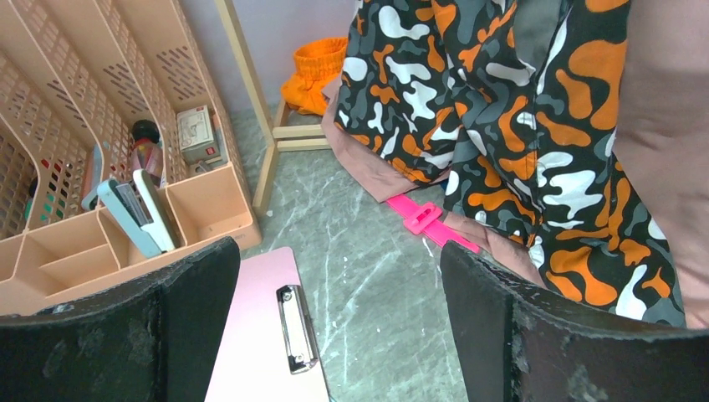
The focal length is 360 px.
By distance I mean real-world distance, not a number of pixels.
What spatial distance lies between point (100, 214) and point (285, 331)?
256mm

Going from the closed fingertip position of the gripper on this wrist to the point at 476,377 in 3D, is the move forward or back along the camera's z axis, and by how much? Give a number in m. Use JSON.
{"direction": "back", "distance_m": 0.045}

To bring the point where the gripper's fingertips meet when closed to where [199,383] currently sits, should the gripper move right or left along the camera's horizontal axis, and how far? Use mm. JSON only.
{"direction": "left", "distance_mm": 42}

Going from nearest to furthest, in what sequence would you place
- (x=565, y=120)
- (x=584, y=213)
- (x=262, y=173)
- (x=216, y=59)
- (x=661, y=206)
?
(x=565, y=120) → (x=584, y=213) → (x=661, y=206) → (x=262, y=173) → (x=216, y=59)

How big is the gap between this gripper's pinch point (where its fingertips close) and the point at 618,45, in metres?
0.241

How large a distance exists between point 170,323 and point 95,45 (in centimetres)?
60.5

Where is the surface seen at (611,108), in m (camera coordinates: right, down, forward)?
(0.190, -0.070, 0.262)

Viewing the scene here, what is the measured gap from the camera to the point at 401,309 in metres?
0.400

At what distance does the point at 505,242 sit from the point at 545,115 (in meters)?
0.182

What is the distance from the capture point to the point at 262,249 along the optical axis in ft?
1.541

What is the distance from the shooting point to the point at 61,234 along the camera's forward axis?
1.389ft

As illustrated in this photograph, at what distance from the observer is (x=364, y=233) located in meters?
0.470

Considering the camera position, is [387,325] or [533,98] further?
[387,325]

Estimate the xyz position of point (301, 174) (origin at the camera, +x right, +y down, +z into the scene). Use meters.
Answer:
(-0.080, -0.044, 0.552)

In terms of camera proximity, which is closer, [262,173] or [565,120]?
[565,120]

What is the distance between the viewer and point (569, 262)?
0.354 m

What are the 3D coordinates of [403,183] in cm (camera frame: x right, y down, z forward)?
(6.7, -2.6, 48.6)

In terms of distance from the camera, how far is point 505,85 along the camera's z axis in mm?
313

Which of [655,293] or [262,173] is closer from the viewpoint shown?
[655,293]

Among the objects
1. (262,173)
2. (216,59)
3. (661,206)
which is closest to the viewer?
(661,206)

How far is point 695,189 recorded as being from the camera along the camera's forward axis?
33.1cm

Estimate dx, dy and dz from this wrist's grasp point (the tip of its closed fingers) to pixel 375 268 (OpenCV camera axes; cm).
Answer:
(3.3, 6.1, 28.7)

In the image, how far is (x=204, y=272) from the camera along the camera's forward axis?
11.4 centimetres

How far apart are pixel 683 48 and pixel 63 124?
0.788 m

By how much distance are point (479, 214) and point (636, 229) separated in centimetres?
14.8

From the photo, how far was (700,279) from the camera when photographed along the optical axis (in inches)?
13.09

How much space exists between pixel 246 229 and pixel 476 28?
33.5cm
